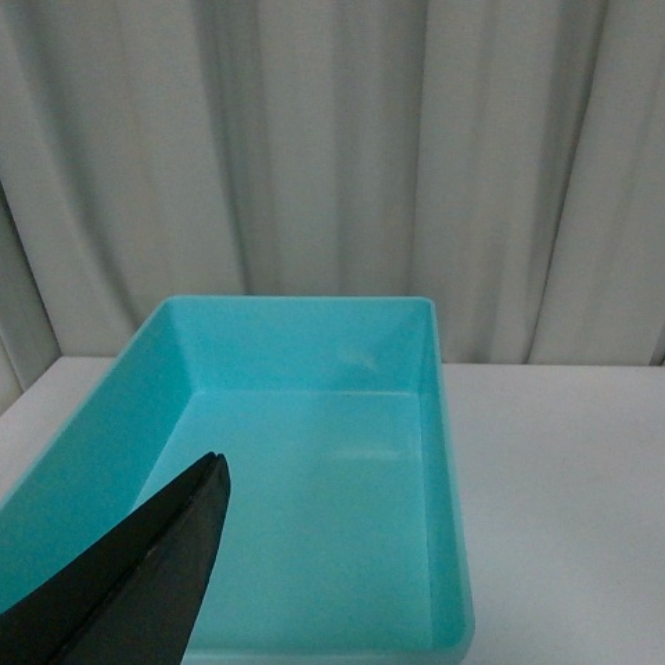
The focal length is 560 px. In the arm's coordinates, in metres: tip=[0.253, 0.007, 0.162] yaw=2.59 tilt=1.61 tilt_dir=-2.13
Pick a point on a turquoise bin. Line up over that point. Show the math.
Turquoise bin: at (305, 470)
Spot straight below the gripper: below the image
Gap right in the image ≈ -0.072 m
Gap up in the image ≈ 0.267 m
Image right, in the arm's axes = (cos(yaw), sin(yaw)) = (cos(2.59), sin(2.59)) = (-0.852, 0.524)
Image up, in the arm's axes = (-sin(yaw), cos(yaw)) = (-0.524, -0.852)
Move = gap right * image right + gap up * image up = -0.072 * (-0.852, 0.524) + 0.267 * (-0.524, -0.852) = (-0.079, -0.265) m
New position = tip + move = (0.253, 0.007) + (-0.079, -0.265) = (0.174, -0.258) m
Length of the move = sqrt((-0.079)^2 + (-0.265)^2) = 0.277 m
Lined up to begin with (within 0.02 m)? 0.277 >= 0.02, so no
